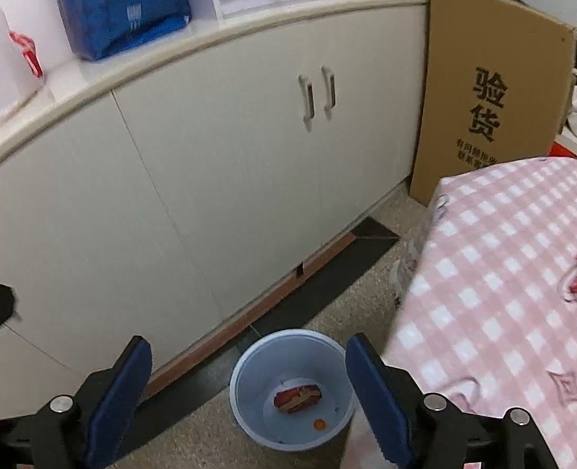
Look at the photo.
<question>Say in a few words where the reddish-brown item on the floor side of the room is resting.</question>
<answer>In the round white basin</answer>
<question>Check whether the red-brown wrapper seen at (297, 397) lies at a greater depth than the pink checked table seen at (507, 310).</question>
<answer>Yes</answer>
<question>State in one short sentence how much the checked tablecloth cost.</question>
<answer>The photo can't show what the tablecloth cost.</answer>
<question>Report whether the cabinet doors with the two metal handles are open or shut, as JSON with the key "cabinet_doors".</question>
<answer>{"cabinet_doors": "shut"}</answer>
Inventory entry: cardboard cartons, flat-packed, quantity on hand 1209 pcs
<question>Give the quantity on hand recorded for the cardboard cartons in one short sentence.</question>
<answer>The recorded quantity on hand is 1209 pcs.</answer>
